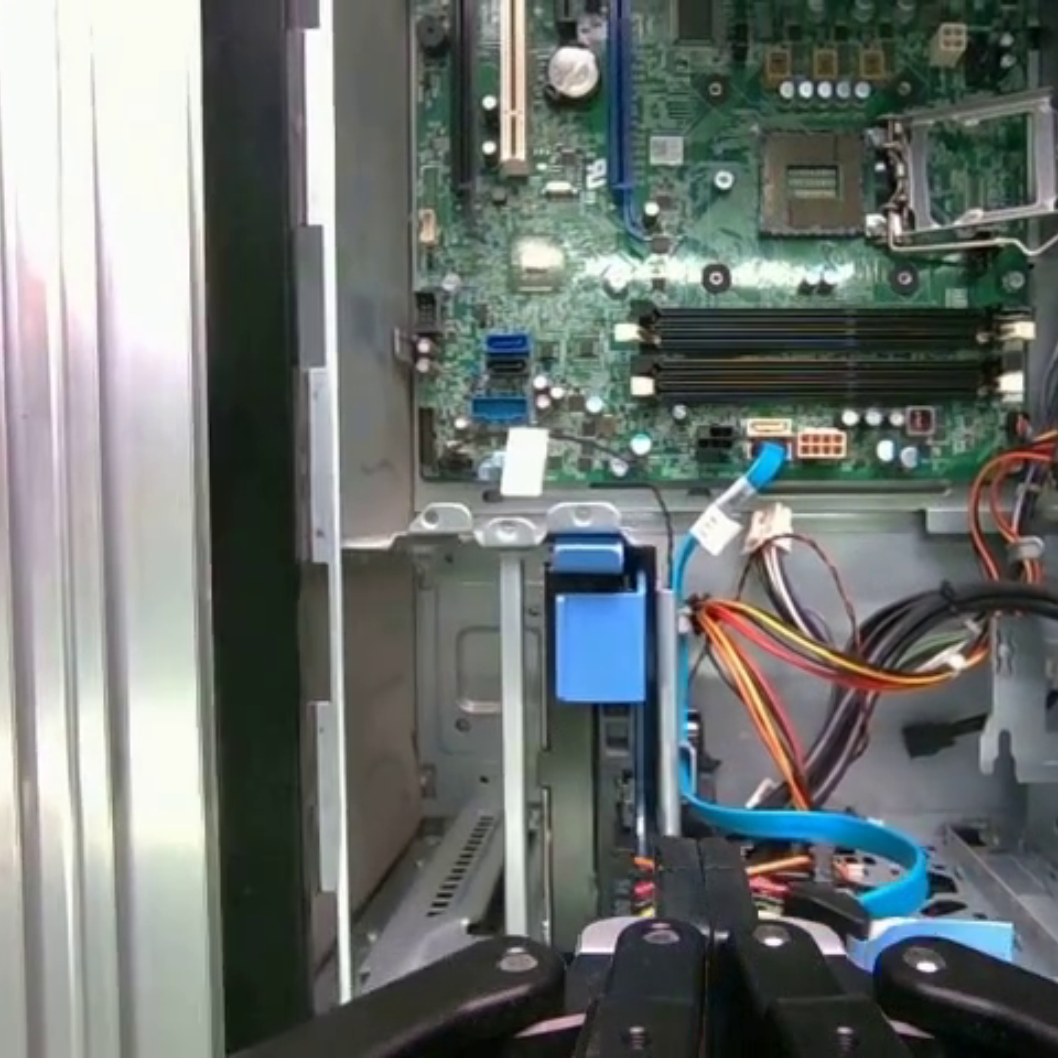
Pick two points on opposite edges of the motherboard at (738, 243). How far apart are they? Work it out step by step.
Physical size ≈ 23.5 cm
Edge pixels: (413, 243), (1023, 243)
Size in pixels = 1023 - 413 = 610 px
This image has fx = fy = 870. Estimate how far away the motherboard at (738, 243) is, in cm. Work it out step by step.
Depth = focal length × physical size / size in pixels = 870 × 23.5 / 610 = 33.5 cm
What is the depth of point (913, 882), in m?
0.183
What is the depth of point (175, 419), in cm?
36.5
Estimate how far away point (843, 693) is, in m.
0.310
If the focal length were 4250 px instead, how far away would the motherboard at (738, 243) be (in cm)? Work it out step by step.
Depth = focal length × physical size / size in pixels = 4250 × 23.5 / 610 = 163.7 cm
